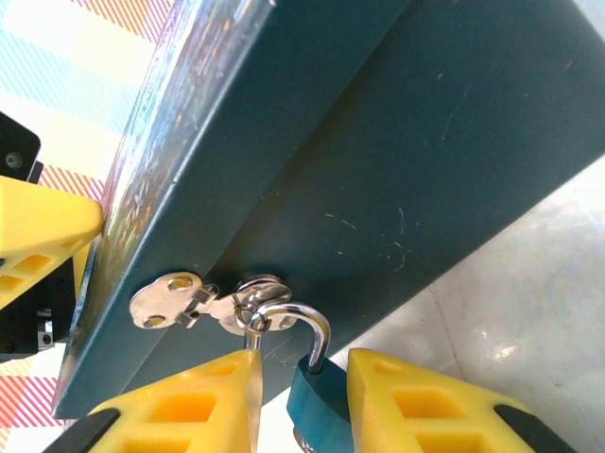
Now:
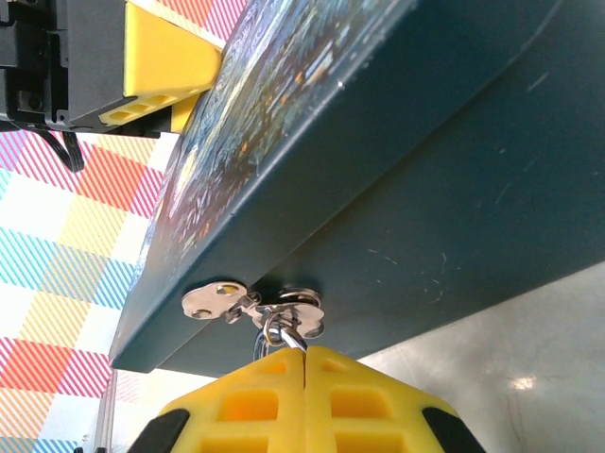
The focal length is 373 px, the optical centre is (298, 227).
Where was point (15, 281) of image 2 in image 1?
out of view
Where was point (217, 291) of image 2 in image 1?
moved
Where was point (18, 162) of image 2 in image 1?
out of view
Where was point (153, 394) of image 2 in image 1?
hidden
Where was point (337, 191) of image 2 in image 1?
moved
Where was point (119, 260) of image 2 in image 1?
hidden
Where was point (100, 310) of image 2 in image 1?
hidden
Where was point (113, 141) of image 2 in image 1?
[54, 154]
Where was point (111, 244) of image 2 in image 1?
hidden
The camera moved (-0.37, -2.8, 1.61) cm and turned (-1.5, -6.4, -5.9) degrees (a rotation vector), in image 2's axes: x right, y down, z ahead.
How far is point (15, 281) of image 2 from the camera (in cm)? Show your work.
In image 1: out of view, so can't triangulate
Depth by eye ~ 60.1 cm
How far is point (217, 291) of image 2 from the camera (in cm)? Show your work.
In image 1: it moved, so can't triangulate
Depth by eye ~ 8.8 cm
